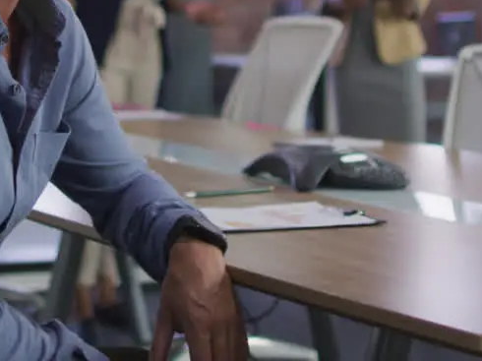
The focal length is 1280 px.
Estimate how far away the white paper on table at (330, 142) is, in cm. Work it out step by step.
Edge pixels: (279, 140), (382, 147)
Physical span ~ 23.5 cm
Apparent span = sqrt((382 - 279)**2 + (147 - 140)**2) = 103 px
Depth = focal length * physical span / apparent span = 1280 * 23.5 / 103 = 292.0 cm
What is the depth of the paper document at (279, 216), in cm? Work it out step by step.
Edge pixels: (200, 210), (380, 221)
Physical span ~ 26.2 cm
Apparent span = sqrt((380 - 200)**2 + (221 - 210)**2) = 180 px
Depth = focal length * physical span / apparent span = 1280 * 26.2 / 180 = 186.3 cm
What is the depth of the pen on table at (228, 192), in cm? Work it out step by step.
Edge pixels: (183, 195), (273, 189)
Physical span ~ 15.2 cm
Apparent span = sqrt((273 - 183)**2 + (195 - 189)**2) = 90 px
Depth = focal length * physical span / apparent span = 1280 * 15.2 / 90 = 216.2 cm
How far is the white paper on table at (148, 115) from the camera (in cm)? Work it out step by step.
Edge pixels: (115, 115), (179, 114)
Physical span ~ 18.8 cm
Apparent span = sqrt((179 - 115)**2 + (115 - 114)**2) = 64 px
Depth = focal length * physical span / apparent span = 1280 * 18.8 / 64 = 376.0 cm
